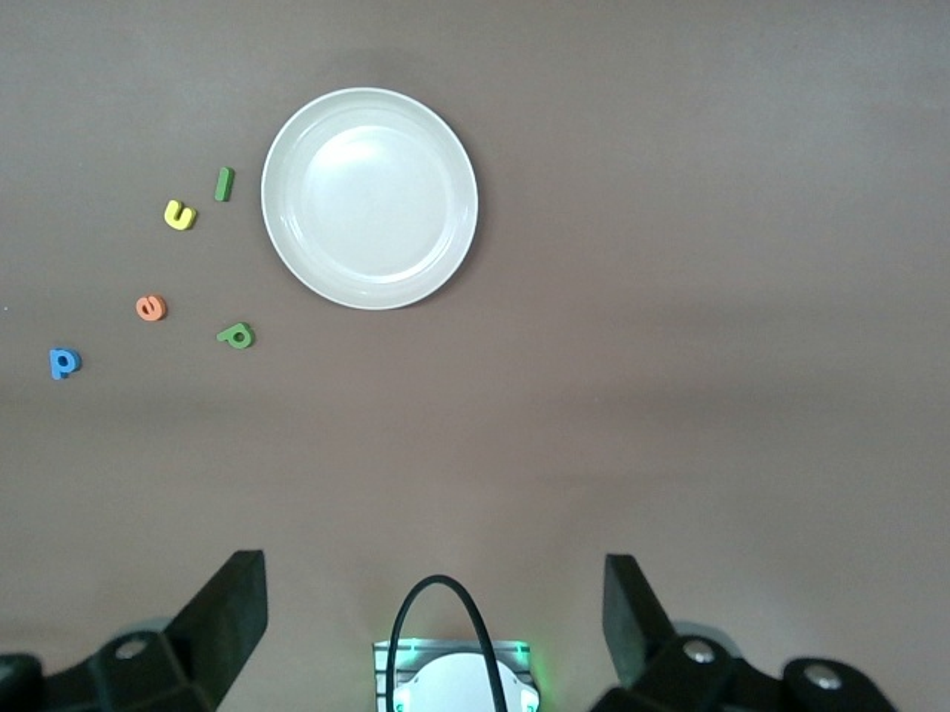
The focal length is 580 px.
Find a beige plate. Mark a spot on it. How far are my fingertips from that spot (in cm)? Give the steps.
Where the fingertips would meet: pixel (440, 567), depth ≈ 16.4 cm
Beige plate: pixel (371, 198), depth ≈ 54.6 cm
Forward = object depth − fingertip depth = 54.6 − 16.4 = 38.2 cm
Right of the fingertips ≈ -9.1 cm
Down from the fingertips ≈ -21.2 cm
Straight-line distance = √(forward² + right² + down²) = √(38.2² + (-9.1)² + (-21.2)²) = 44.6 cm
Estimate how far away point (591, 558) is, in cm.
67.0
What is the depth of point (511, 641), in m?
0.708
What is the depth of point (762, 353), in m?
0.597
